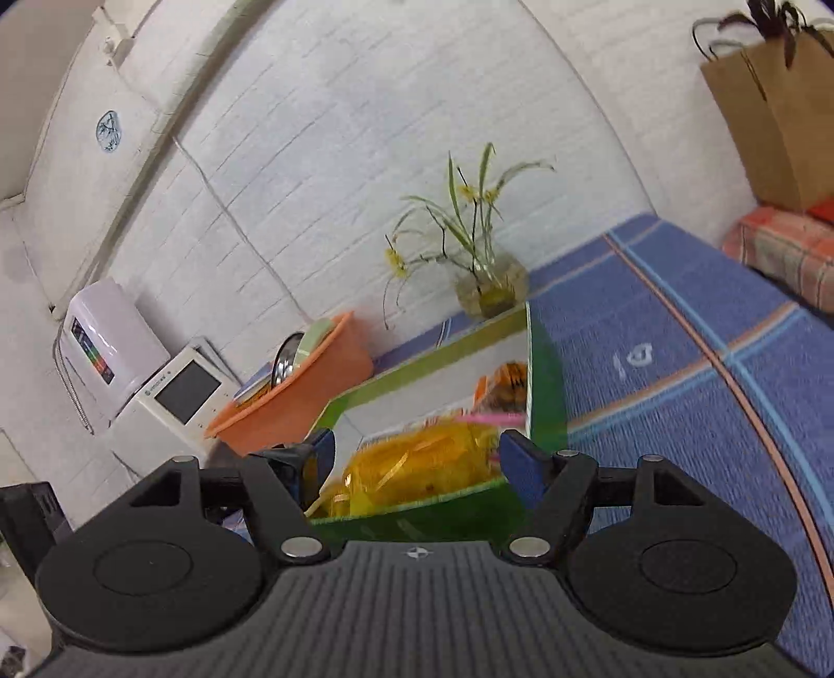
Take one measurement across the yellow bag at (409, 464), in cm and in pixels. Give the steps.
Real size ≈ 4.1 cm
Endpoints: (401, 434), (419, 500)
Apparent size = √((419 - 401)² + (500 - 434)²) = 68 px
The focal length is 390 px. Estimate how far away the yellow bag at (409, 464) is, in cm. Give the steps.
Distance = focal length · real size / apparent size = 390 · 4.1 / 68 = 23.5 cm
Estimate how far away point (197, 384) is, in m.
0.778
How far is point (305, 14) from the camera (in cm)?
46.7
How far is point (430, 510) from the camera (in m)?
0.207
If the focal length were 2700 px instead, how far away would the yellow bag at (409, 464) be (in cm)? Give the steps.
Distance = focal length · real size / apparent size = 2700 · 4.1 / 68 = 162.8 cm
